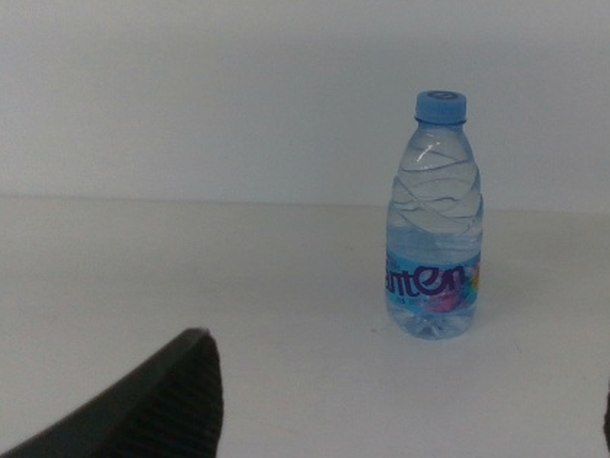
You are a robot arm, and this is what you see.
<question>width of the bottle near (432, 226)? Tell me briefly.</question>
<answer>Something like 2.6 inches.</answer>
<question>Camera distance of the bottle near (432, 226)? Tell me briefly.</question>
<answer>Somewhere near 17.0 inches.</answer>
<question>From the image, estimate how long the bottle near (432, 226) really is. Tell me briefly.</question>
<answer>Approximately 6.7 inches.</answer>
